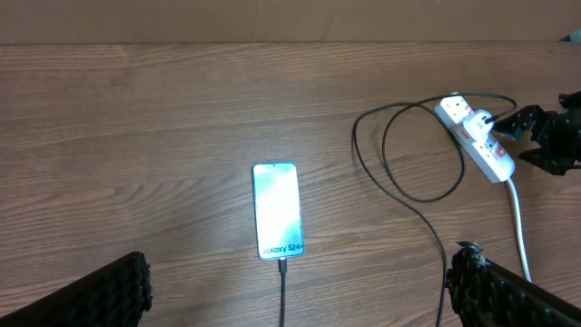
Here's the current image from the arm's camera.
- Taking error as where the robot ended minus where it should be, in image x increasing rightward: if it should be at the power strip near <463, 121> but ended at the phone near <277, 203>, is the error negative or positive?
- negative
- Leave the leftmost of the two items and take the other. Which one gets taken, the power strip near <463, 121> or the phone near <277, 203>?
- the power strip
